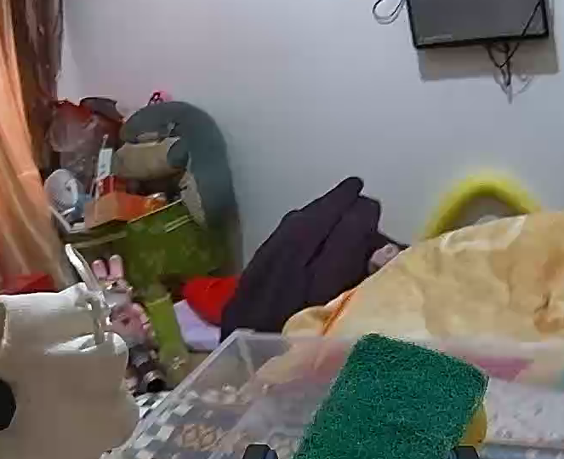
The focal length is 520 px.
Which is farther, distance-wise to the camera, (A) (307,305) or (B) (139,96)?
(B) (139,96)

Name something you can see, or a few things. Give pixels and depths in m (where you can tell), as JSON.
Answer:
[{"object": "green-topped yellow kitchen sponge", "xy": [380, 452], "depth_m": 0.106}, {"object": "clear rectangular plastic storage bin", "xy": [542, 418]}]

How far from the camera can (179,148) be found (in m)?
1.845

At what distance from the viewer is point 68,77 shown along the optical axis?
7.218ft

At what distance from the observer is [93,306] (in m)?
0.165

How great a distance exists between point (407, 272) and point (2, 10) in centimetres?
194.6

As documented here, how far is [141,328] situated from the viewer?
3.837 feet

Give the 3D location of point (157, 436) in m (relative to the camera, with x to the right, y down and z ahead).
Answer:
(-0.075, 0.116, 0.282)

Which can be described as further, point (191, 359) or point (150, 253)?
point (150, 253)

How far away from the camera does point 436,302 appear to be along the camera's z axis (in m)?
0.782

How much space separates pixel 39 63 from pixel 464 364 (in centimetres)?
230.5

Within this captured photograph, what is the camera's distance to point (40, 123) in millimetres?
2018

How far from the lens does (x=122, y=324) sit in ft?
3.821

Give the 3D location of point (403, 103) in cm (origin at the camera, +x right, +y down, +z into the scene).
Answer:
(36.4, -40.1, 158.4)

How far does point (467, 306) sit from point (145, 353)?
0.738 m

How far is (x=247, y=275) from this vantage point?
103.7 cm

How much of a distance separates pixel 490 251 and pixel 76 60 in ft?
6.727
